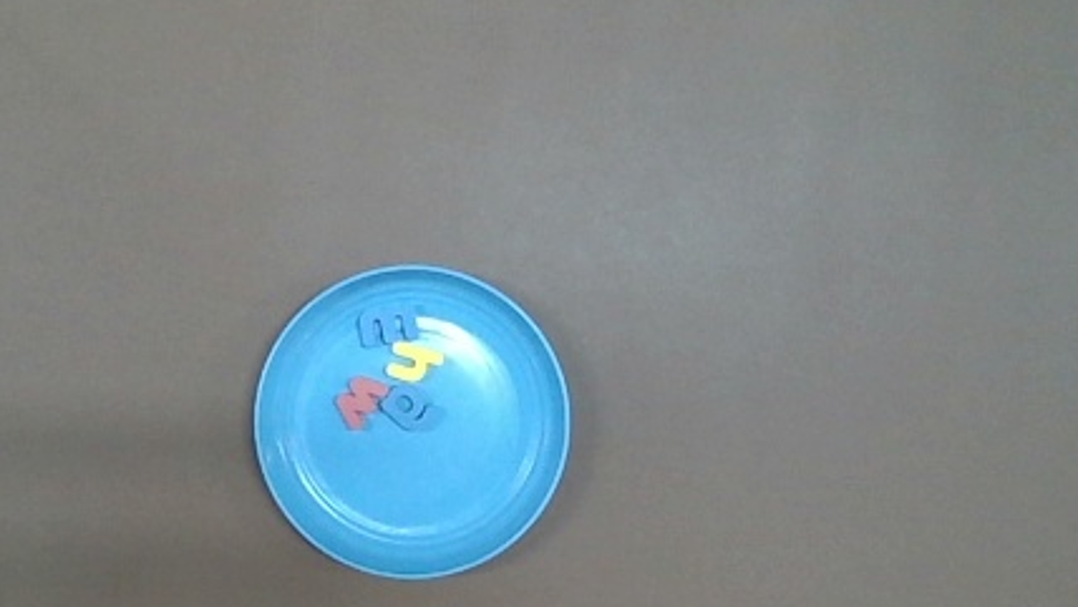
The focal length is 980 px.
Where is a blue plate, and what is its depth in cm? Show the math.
Location: (414, 394)
Edge pixels: (255, 423), (567, 423)
Size in pixels = 567 − 255 = 312 px
Real size ≈ 19.6 cm
Depth = focal length × real size / size in pixels = 980 × 19.6 / 312 = 61.6 cm
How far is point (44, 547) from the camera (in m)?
0.647
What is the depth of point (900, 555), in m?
0.635
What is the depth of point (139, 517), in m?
0.644
